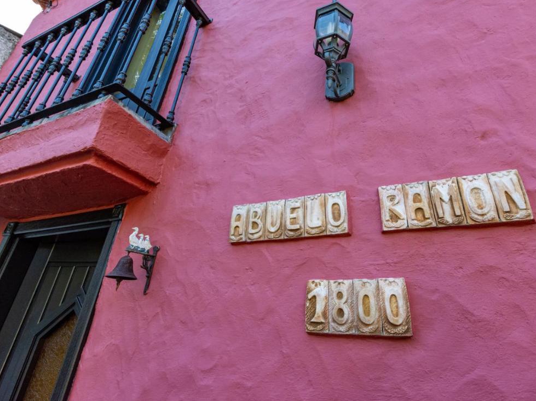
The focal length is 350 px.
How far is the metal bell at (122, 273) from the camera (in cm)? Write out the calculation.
Edges: (129, 254), (106, 278)
Physical size ≈ 16.6 cm
Apparent size = √((129 − 106)² + (278 − 254)²) = 33 px
Distance = focal length × physical size ÷ apparent size = 350 × 16.6 ÷ 33 = 176.1 cm
